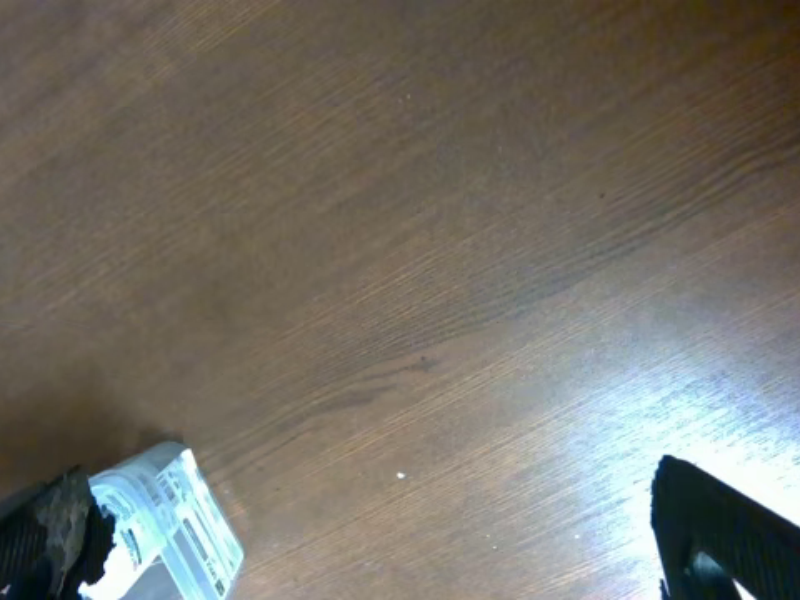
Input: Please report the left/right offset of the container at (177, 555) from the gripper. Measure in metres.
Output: left 0.104 m
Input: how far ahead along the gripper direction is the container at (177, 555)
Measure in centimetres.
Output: 15.4 cm
